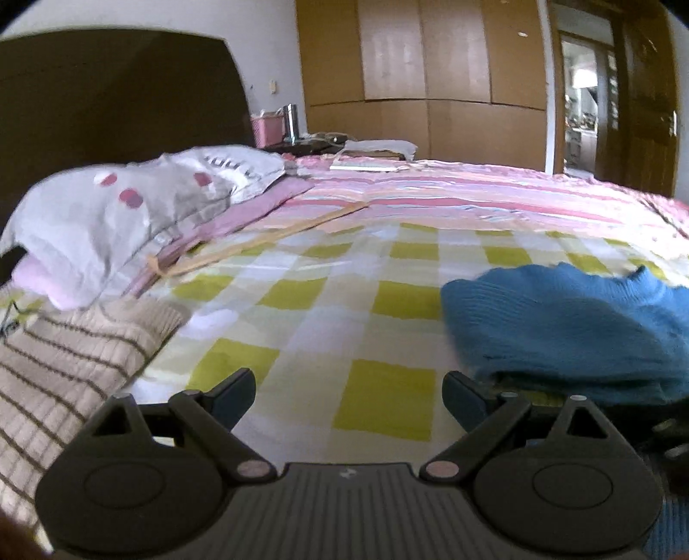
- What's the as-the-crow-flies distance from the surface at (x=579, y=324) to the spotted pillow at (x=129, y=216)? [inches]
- The real-world distance between the surface at (x=579, y=324) and the spotted pillow at (x=129, y=216) is approximately 19.6 inches.
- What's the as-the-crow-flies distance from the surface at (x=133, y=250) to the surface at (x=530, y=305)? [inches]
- The real-world distance between the surface at (x=133, y=250) and the surface at (x=530, y=305) is approximately 17.0 inches.
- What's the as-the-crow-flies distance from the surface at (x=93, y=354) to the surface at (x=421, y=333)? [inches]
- The real-world distance between the surface at (x=93, y=354) and the surface at (x=421, y=333) is approximately 10.4 inches.
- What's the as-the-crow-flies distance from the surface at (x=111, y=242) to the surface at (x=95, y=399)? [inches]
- The real-world distance between the surface at (x=111, y=242) and the surface at (x=95, y=399) is approximately 9.1 inches.
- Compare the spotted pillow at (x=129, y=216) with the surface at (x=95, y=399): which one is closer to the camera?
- Weighing the spotted pillow at (x=129, y=216) against the surface at (x=95, y=399) for camera distance, the nearer is the surface at (x=95, y=399).
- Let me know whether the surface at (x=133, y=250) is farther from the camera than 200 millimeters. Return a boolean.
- True
